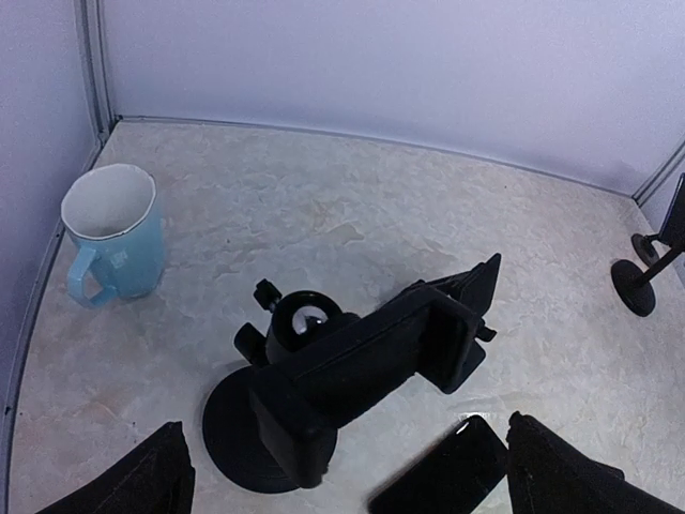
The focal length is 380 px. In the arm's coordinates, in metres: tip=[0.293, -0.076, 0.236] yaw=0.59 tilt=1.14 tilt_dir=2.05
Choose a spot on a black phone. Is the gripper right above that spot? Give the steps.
Black phone: pixel (453, 479)
Spot straight below the gripper: (283, 489)
Error right in the picture ≈ 0.151 m
Error up in the picture ≈ 0.006 m
Picture right, in the arm's axes = (cos(yaw), sin(yaw)) = (cos(0.59), sin(0.59)) = (0.831, 0.556)
Picture up, in the arm's axes = (-sin(yaw), cos(yaw)) = (-0.556, 0.831)
Move = error right × picture right + error up × picture up = 0.151 × (0.831, 0.556) + 0.006 × (-0.556, 0.831) = (0.122, 0.089) m
Goal = tip + move = (0.293, -0.076) + (0.122, 0.089) = (0.415, 0.013) m
Distance to move = √(0.122² + 0.089²) = 0.151 m
Lined up (within 0.02 m)? 0.151 ≥ 0.02, so no
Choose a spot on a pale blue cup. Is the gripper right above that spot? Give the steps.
Pale blue cup: pixel (110, 206)
Spot straight below the gripper: (283, 489)
Error right in the picture ≈ -0.180 m
Error up in the picture ≈ 0.201 m
Picture right, in the arm's axes = (cos(yaw), sin(yaw)) = (cos(0.59), sin(0.59)) = (0.831, 0.556)
Picture up, in the arm's axes = (-sin(yaw), cos(yaw)) = (-0.556, 0.831)
Move = error right × picture right + error up × picture up = -0.180 × (0.831, 0.556) + 0.201 × (-0.556, 0.831) = (-0.261, 0.067) m
Goal = tip + move = (0.293, -0.076) + (-0.261, 0.067) = (0.032, -0.009) m
Distance to move = √((-0.261)² + 0.067²) = 0.269 m
Lined up (within 0.02 m)? 0.269 ≥ 0.02, so no
